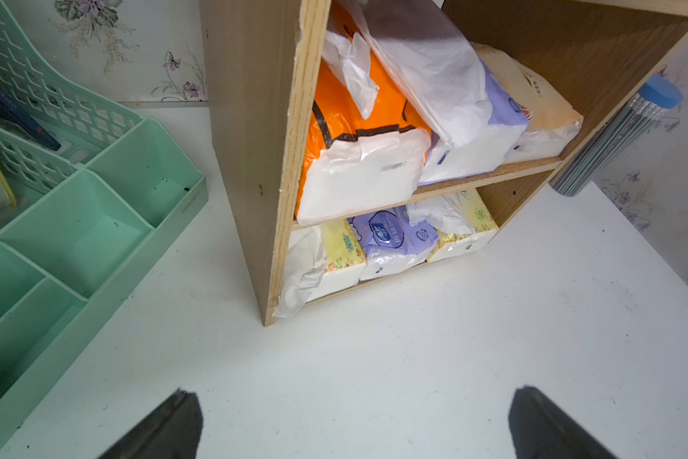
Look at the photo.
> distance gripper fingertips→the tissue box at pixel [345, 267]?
23.6cm
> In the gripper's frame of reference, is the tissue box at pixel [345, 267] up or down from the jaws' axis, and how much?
down by 10.3cm
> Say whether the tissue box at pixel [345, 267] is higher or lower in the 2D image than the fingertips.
higher
